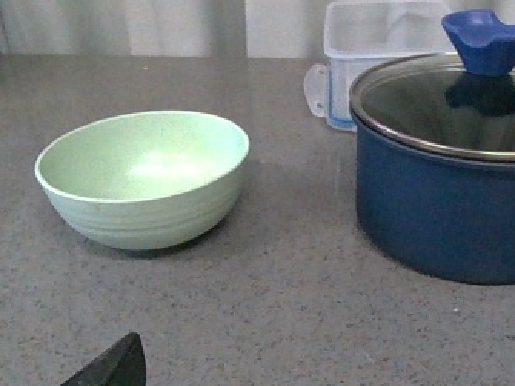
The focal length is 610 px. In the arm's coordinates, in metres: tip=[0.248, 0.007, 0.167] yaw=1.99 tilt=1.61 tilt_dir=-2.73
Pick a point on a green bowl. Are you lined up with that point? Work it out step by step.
Green bowl: pixel (145, 177)
Where the gripper would land, going straight down: below the image
Offset right in the image ≈ -0.149 m
Offset up in the image ≈ 0.328 m
Image right, in the arm's axes = (cos(yaw), sin(yaw)) = (cos(1.99), sin(1.99)) = (-0.407, 0.913)
Image up, in the arm's axes = (-sin(yaw), cos(yaw)) = (-0.913, -0.407)
Move = offset right · image right + offset up · image up = -0.149 · (-0.407, 0.913) + 0.328 · (-0.913, -0.407) = (-0.239, -0.270) m
New position = tip + move = (0.248, 0.007) + (-0.239, -0.270) = (0.009, -0.263) m
Length of the move = √((-0.239)² + (-0.270)²) = 0.361 m
Lined up (within 0.02 m)? 0.361 ≥ 0.02, so no
